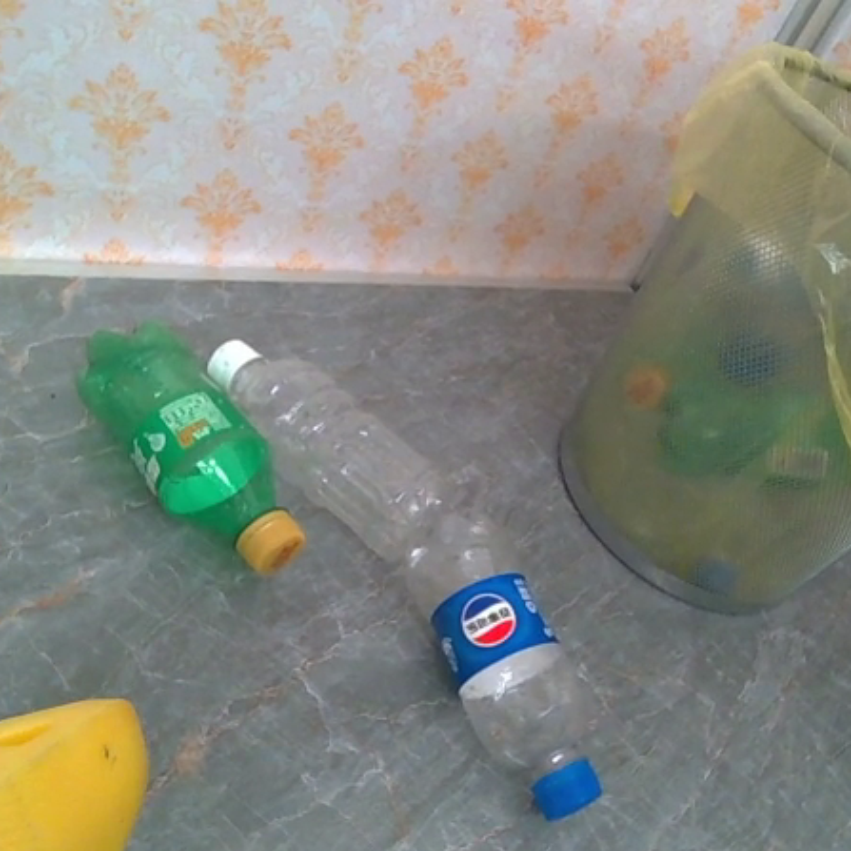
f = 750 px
[request] Facing the camera, which way do I nudge the blue cap at column 566, row 785 so it gets nearer the white cap at column 231, row 362, my right or left?
Options: left | right
[reply] right
[request] Scanning the photo from its left edge to its right, does the centre come before or after the white cap at column 231, row 362?
Options: after | before
[reply] after
[request] Where should a robot be, right or left of the blue cap at column 566, row 785, to push it away from the side edge of the picture it's nearest?
Options: right | left
[reply] right
